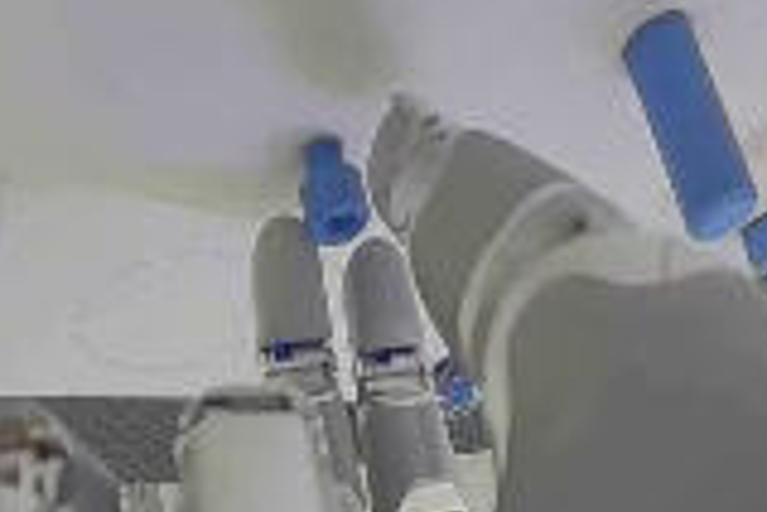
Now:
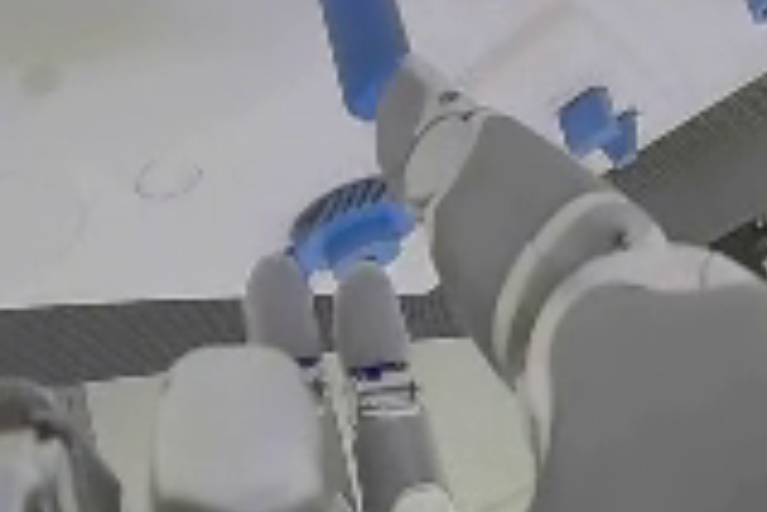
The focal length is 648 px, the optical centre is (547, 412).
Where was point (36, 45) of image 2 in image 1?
[309, 110]
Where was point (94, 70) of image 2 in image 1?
[355, 147]
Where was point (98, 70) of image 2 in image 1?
[361, 148]
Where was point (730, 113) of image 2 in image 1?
out of view
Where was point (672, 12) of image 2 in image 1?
out of view
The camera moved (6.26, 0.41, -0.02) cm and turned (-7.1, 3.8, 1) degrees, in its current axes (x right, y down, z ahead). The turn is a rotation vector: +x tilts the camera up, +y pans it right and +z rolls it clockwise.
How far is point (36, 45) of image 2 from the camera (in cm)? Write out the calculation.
Match in image 1: (309, 110)
Lens distortion: too large to triangulate
Depth by eye ≈ 11.9 cm
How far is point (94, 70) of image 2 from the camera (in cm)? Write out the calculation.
Match in image 1: (355, 147)
Lens distortion: too large to triangulate
Depth by eye ≈ 13.8 cm
